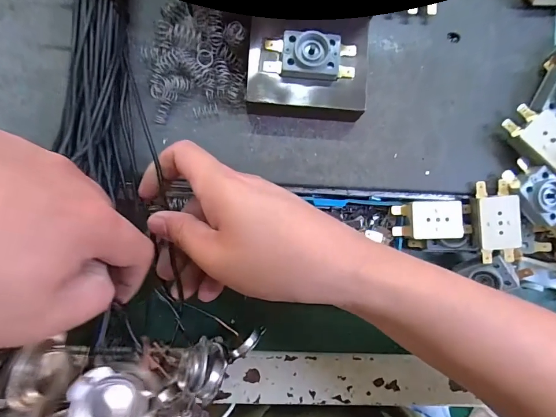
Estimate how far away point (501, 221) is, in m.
0.251
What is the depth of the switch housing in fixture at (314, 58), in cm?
23.9
